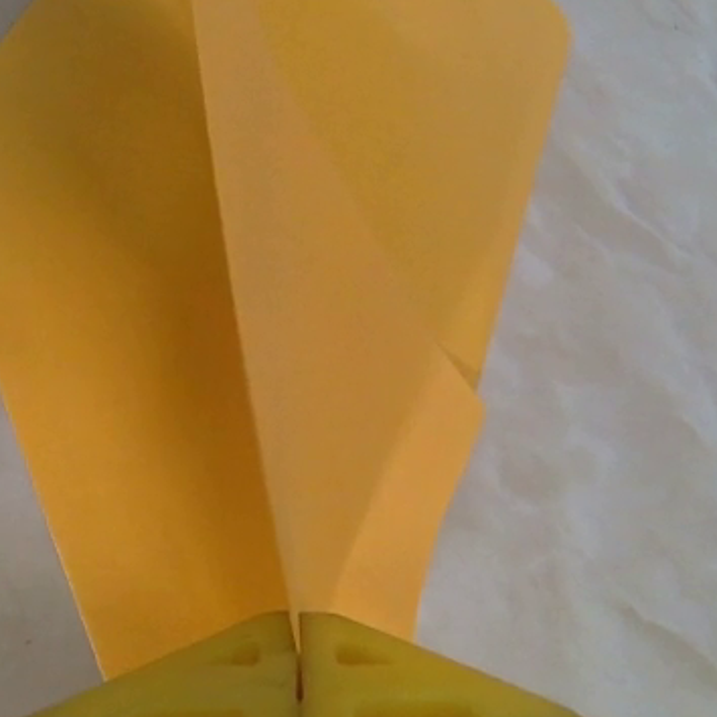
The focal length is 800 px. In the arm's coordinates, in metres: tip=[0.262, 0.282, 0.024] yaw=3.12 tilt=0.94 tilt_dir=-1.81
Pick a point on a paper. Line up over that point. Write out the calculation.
Paper: at (231, 179)
Where the gripper would land: (260, 667)
Error right in the picture ≈ -0.008 m
Error up in the picture ≈ 0.077 m
Picture right, in the arm's axes = (cos(yaw), sin(yaw)) = (cos(3.12), sin(3.12)) = (-1.000, 0.022)
Picture up, in the arm's axes = (-sin(yaw), cos(yaw)) = (-0.022, -1.000)
Move = error right * picture right + error up * picture up = -0.008 * (-1.000, 0.022) + 0.077 * (-0.022, -1.000) = (0.006, -0.077) m
New position = tip + move = (0.262, 0.282) + (0.006, -0.077) = (0.268, 0.205) m
Length of the move = sqrt(0.006^2 + (-0.077)^2) = 0.077 m
Lined up before the move (within 0.02 m)? 0.077 >= 0.02, so no
